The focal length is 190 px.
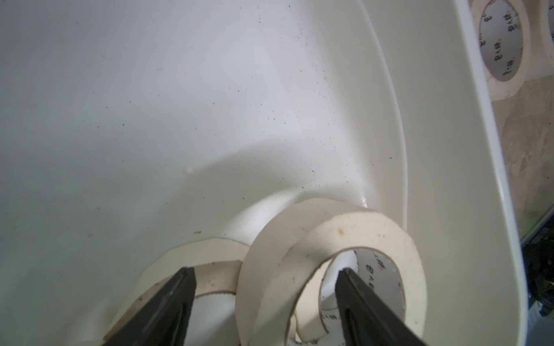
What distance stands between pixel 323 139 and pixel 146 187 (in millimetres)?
140

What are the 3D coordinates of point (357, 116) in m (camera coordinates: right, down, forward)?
(0.077, -0.043, 0.169)

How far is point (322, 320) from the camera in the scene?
13.8cm

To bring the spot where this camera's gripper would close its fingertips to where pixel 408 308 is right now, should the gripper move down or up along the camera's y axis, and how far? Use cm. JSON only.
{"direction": "down", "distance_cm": 2.5}

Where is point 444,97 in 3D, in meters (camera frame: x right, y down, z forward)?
(0.106, -0.040, 0.117)

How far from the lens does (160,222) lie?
13.5 cm

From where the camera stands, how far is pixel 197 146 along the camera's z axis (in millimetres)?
139

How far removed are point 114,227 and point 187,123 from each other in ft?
0.260

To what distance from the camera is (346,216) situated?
9.1 centimetres

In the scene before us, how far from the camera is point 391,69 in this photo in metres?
0.134

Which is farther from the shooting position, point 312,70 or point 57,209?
point 312,70

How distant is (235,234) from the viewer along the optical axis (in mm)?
151

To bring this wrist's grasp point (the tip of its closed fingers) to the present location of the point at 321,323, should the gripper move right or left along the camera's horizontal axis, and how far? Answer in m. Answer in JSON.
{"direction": "right", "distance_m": 0.037}

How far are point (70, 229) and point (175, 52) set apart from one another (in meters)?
0.124

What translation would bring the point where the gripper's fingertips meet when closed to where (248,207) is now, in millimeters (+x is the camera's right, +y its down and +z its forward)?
(-16, -21, 58)

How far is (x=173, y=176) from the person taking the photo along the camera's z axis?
0.135 meters

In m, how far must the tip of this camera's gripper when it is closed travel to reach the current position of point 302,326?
0.067

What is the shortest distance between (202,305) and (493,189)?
205 mm

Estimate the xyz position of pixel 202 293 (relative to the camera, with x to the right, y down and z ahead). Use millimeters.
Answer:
(-38, 68, 113)

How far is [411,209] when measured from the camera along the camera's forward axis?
164 millimetres

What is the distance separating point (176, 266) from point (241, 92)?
118 mm

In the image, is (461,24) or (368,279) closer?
(461,24)

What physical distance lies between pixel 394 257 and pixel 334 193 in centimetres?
7.6

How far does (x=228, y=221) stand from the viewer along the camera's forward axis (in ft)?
0.488
